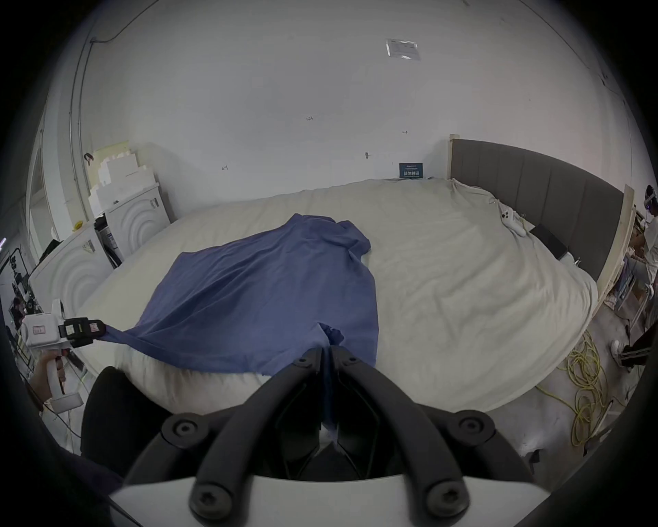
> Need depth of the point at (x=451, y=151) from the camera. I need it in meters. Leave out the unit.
0.998
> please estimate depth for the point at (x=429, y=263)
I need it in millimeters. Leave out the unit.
424
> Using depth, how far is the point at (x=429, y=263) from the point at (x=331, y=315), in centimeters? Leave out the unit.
26.8
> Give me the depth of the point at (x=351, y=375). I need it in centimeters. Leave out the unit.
7.3
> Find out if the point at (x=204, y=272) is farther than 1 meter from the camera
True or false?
false
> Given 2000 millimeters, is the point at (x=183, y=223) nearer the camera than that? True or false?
true
